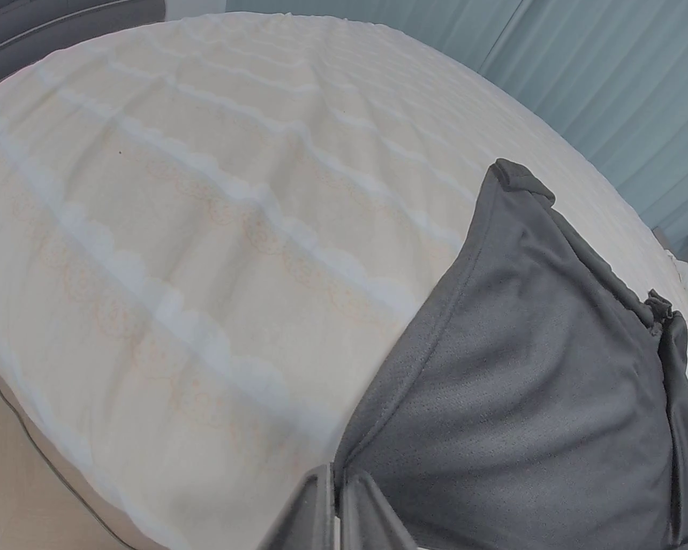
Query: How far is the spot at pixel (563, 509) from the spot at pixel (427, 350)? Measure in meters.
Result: ~0.136 meters
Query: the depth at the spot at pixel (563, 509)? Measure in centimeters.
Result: Approximately 10.0 centimeters.
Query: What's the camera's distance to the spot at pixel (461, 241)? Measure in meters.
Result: It's 0.197 meters away.
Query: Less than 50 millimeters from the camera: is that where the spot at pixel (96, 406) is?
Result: No.
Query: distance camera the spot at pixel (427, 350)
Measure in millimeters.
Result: I'd estimate 124 millimeters.
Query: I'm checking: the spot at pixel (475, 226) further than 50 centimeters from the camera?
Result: No.
